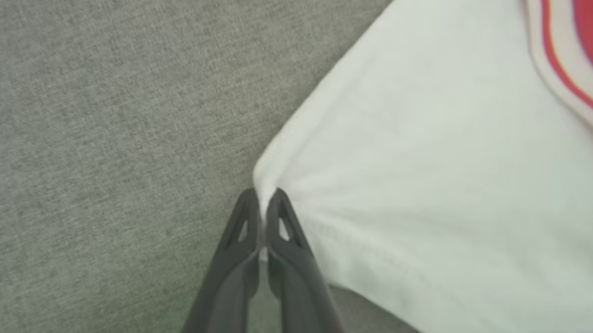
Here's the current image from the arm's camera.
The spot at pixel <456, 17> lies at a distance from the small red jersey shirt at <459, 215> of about 0.069 meters.
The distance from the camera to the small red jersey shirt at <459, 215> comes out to 0.116 meters.
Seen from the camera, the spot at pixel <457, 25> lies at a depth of 0.124 meters.
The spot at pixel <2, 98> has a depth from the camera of 0.102 meters.
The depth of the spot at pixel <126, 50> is 0.108 meters.
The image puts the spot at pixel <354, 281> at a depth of 0.111 meters.
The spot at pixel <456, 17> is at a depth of 0.124 meters.
